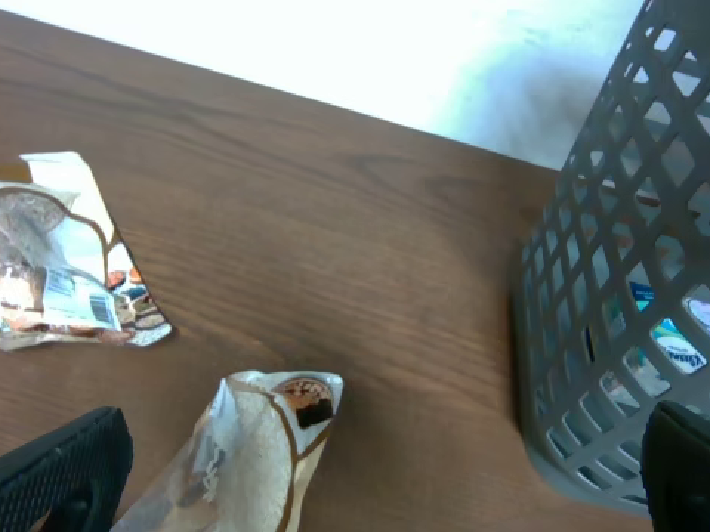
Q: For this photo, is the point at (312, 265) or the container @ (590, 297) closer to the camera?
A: the container @ (590, 297)
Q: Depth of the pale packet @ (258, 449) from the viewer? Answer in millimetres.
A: ~263mm
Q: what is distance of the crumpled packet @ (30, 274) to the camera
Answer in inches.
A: ~11.2in
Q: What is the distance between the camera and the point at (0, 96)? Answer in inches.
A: ~18.2in
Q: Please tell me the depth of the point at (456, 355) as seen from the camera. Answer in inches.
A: ~15.0in
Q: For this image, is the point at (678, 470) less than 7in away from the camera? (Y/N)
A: Y
